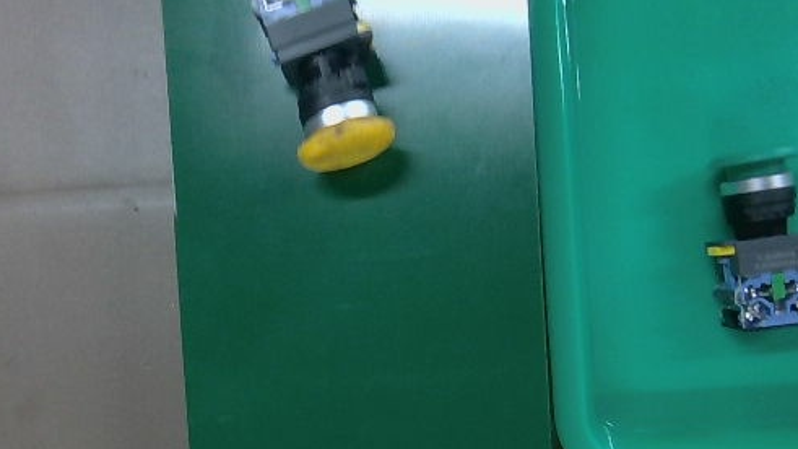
Input: Can you estimate how long the yellow cap at [342, 145] is (cm)?
Output: Approximately 3.9 cm.
Input: How far is the yellow cap at [342, 145] from where the picture was taken (cm)?
Output: The depth is 28.3 cm.
